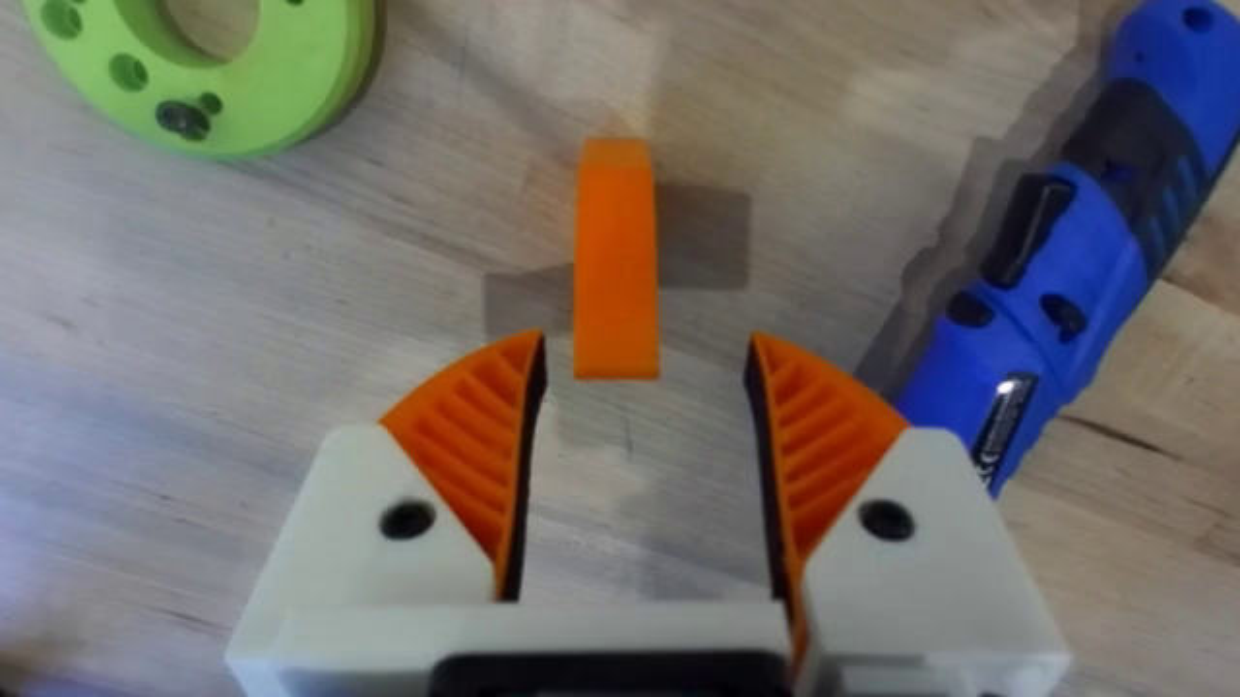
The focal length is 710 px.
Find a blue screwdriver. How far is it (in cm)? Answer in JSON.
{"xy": [1085, 291], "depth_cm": 21.3}
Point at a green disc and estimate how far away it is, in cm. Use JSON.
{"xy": [216, 68], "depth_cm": 19.7}
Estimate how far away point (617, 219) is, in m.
0.18
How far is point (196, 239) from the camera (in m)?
0.24
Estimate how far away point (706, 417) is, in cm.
27.2
